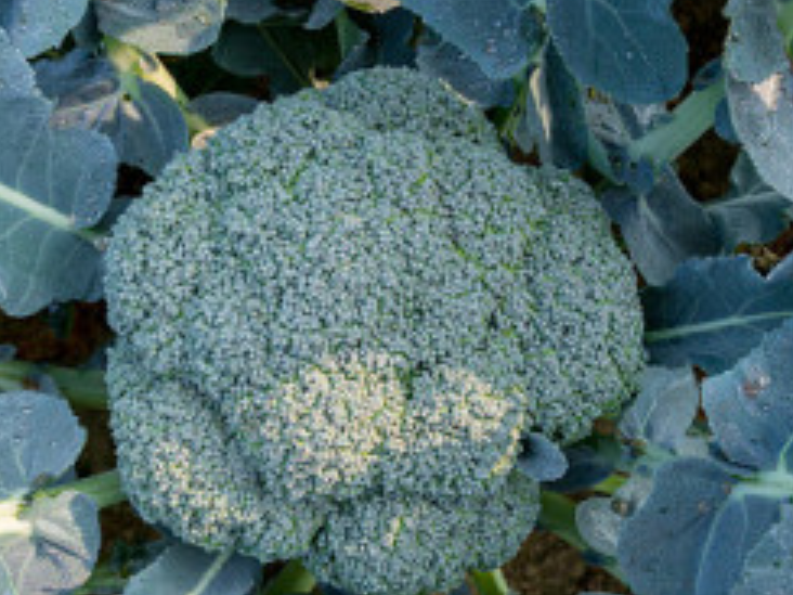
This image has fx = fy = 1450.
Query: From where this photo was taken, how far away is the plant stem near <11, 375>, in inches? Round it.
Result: 19 inches.
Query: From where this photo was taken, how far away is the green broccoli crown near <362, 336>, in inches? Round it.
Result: 16 inches.
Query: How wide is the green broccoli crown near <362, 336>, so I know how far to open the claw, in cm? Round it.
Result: 15 centimeters.
